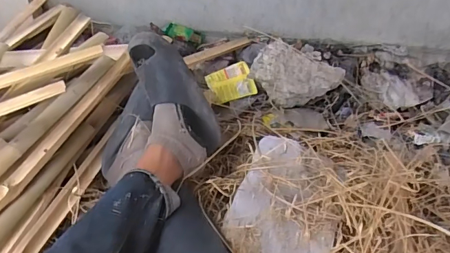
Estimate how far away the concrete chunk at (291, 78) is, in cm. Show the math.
Edge pixels: (258, 53), (337, 86)
Actual span ≈ 23.6 cm
Span in pixels = √((337 − 258)² + (86 − 53)²) = 86 px
Focal length ≈ 410 px
Depth = focal length × actual span ÷ span in pixels = 410 × 23.6 ÷ 86 = 112.5 cm
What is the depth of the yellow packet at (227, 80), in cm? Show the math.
Edge pixels: (207, 86), (249, 69)
Actual span ≈ 12.5 cm
Span in pixels = √((249 − 207)² + (86 − 69)²) = 45 px
Depth = focal length × actual span ÷ span in pixels = 410 × 12.5 ÷ 45 = 113.9 cm
